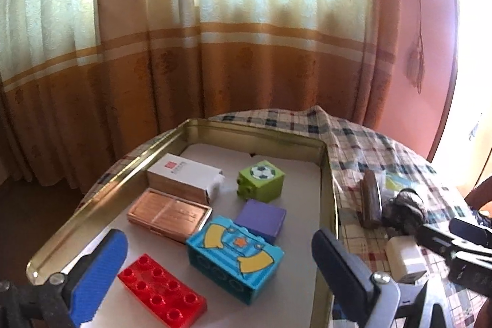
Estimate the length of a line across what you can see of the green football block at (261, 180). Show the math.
True size ≈ 4.8 cm
Edges: (237, 177), (282, 184)
Size in the image = √((282 − 237)² + (184 − 177)²) = 46 px
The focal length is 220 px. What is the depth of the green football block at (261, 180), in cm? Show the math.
Distance from the camera = focal length × true size ÷ size in the image = 220 × 4.8 ÷ 46 = 23.0 cm
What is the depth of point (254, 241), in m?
0.157
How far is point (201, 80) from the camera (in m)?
0.663
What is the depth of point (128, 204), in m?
0.221
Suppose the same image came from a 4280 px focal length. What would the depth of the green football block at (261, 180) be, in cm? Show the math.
Distance from the camera = focal length × true size ÷ size in the image = 4280 × 4.8 ÷ 46 = 446.6 cm
